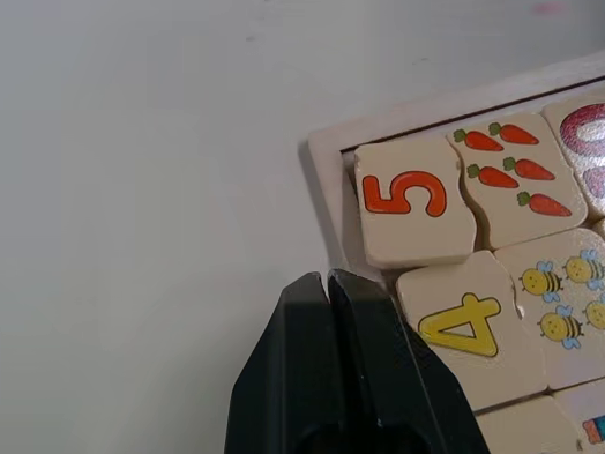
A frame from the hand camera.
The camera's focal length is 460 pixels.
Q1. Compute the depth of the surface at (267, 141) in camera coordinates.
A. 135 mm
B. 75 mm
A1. A. 135 mm

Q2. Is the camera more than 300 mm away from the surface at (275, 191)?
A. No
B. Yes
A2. A. No

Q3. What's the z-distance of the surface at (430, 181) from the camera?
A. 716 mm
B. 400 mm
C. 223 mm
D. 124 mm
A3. D. 124 mm

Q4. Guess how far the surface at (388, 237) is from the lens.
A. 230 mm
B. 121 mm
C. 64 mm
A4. B. 121 mm

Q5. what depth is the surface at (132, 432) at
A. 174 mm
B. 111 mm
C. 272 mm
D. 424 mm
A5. B. 111 mm

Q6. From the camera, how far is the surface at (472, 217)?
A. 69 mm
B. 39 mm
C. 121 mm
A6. C. 121 mm

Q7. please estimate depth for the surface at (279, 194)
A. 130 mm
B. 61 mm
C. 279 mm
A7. A. 130 mm

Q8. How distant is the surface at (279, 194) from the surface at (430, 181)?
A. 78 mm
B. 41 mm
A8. B. 41 mm

